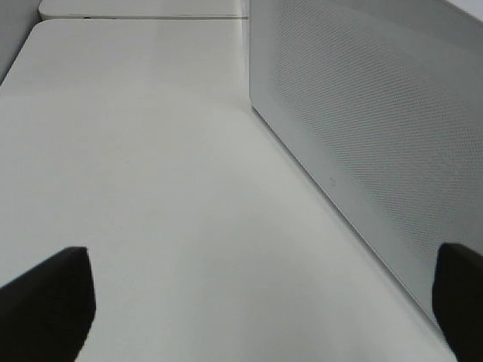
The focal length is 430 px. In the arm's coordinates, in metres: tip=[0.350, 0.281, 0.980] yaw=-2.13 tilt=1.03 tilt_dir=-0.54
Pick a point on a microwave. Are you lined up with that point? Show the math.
Microwave: pixel (399, 141)
Where the gripper would land if it went straight down: below the image
Error right in the image ≈ 0.096 m
Error up in the image ≈ 0.157 m
Image right, in the arm's axes = (cos(yaw), sin(yaw)) = (cos(-2.13), sin(-2.13)) = (-0.531, -0.848)
Image up, in the arm's axes = (-sin(yaw), cos(yaw)) = (0.848, -0.531)
Move = error right * image right + error up * image up = 0.096 * (-0.531, -0.848) + 0.157 * (0.848, -0.531) = (0.082, -0.165) m
Target = tip + move = (0.350, 0.281) + (0.082, -0.165) = (0.432, 0.116) m
Length of the move = sqrt(0.082^2 + (-0.165)^2) = 0.184 m
Lined up (within 0.02 m)? 0.184 >= 0.02, so no
